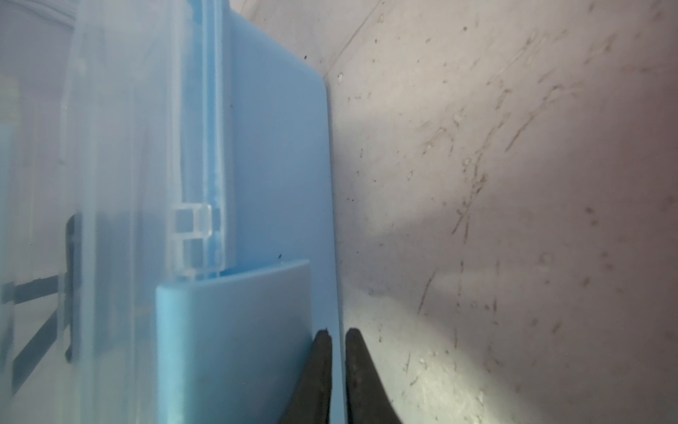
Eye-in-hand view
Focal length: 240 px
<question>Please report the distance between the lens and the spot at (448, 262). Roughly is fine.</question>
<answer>10 cm.</answer>
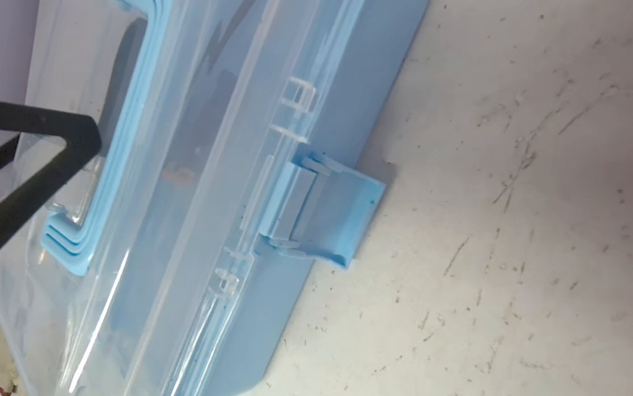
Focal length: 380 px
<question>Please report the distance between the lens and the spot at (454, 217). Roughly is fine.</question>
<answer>20 cm.</answer>
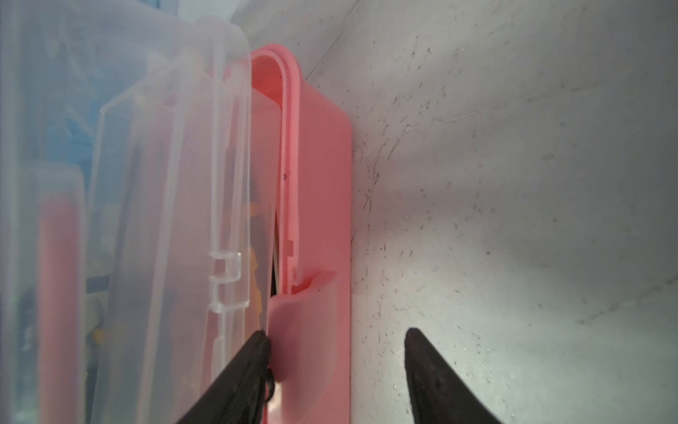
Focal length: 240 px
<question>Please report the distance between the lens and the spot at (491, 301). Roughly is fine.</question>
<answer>13 cm.</answer>
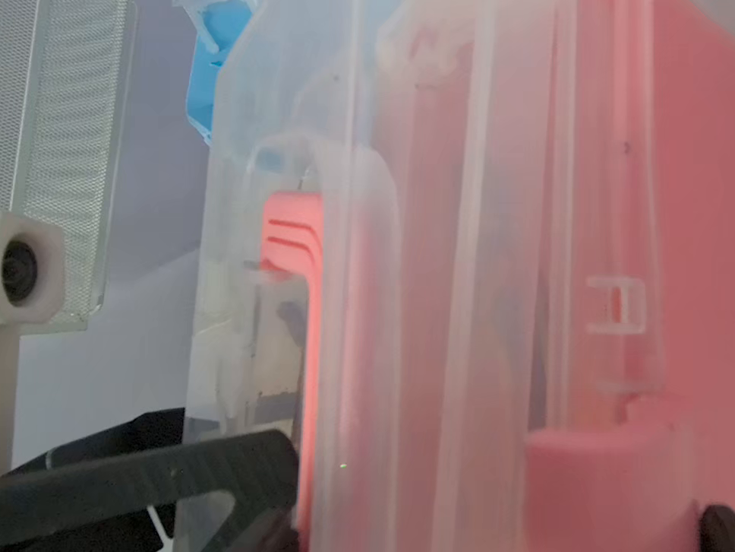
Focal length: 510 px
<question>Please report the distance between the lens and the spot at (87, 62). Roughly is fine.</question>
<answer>51 cm.</answer>
